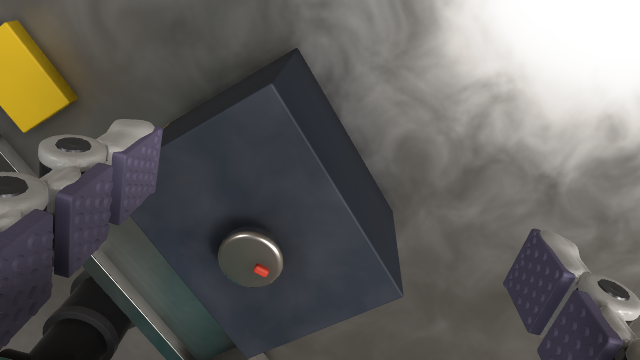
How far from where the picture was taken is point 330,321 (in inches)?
14.08

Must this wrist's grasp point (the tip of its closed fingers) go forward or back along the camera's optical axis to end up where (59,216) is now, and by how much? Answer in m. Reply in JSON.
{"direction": "back", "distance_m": 0.048}

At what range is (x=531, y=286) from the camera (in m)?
0.139

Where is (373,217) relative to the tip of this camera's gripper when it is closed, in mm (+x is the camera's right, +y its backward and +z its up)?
(35, -220, -20)

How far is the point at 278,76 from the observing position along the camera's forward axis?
0.997ft

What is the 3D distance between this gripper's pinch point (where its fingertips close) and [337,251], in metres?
0.186

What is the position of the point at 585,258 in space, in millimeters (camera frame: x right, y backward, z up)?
(261, -466, -77)

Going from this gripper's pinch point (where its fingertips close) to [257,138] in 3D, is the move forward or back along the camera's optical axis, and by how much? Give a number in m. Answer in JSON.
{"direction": "forward", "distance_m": 0.151}

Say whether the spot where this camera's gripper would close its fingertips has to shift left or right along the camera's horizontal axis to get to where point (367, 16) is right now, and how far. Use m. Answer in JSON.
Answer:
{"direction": "right", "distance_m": 0.032}

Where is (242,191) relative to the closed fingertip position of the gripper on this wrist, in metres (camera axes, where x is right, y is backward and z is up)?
(-0.059, -0.168, 0.001)

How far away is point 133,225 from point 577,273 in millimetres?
449

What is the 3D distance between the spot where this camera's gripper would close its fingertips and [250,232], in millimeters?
163

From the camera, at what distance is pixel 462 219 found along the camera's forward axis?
45.9cm

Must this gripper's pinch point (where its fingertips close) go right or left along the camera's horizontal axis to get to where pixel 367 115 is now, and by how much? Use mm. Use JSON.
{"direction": "right", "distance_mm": 36}

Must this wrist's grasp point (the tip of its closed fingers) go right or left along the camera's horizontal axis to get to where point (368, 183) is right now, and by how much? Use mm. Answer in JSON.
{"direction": "right", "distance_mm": 36}

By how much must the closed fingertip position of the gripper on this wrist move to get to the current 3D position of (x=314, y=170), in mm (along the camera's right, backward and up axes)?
(-10, -157, 15)

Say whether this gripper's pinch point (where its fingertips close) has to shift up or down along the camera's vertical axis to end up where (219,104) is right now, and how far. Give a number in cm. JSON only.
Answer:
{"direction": "up", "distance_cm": 6.3}

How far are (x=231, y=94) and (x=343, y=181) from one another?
10.7cm

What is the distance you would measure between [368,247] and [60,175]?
246 mm

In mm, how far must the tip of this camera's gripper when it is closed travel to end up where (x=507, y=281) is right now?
59
